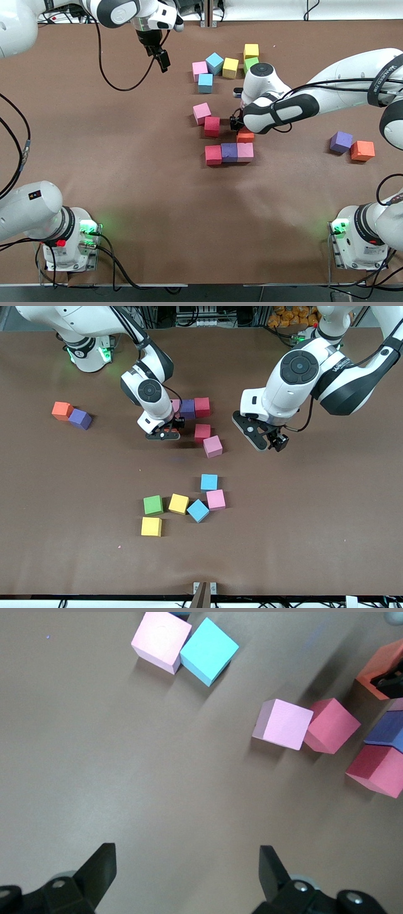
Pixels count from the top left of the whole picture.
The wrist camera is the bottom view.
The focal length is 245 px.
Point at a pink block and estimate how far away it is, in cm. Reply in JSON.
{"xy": [283, 724], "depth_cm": 35.0}
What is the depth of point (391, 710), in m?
0.409
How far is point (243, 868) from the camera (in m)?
0.451
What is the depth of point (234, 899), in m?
0.461
